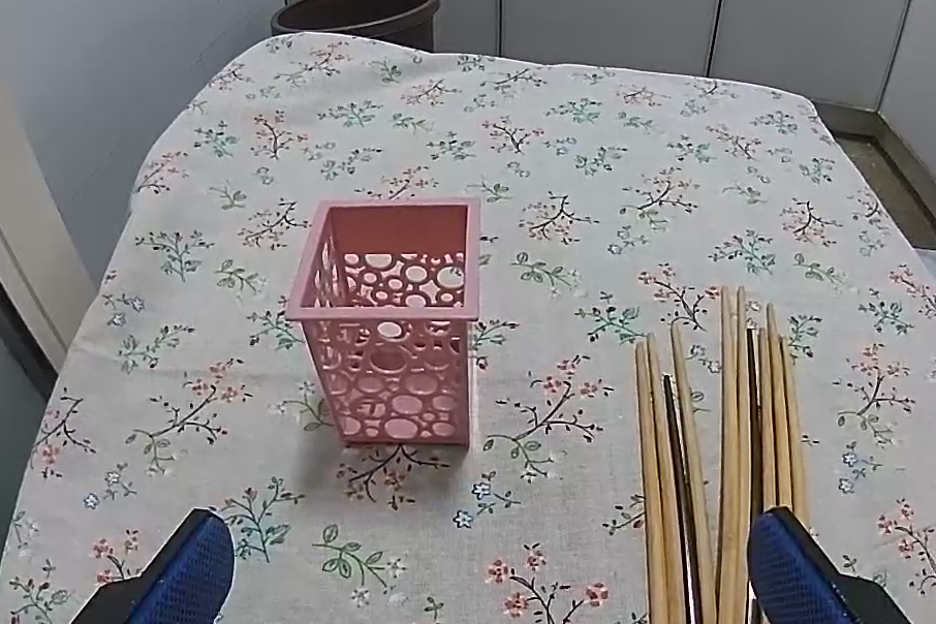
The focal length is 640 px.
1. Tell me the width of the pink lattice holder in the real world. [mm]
around 72mm
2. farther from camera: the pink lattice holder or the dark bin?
the dark bin
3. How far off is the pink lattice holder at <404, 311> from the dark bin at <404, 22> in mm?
around 704mm
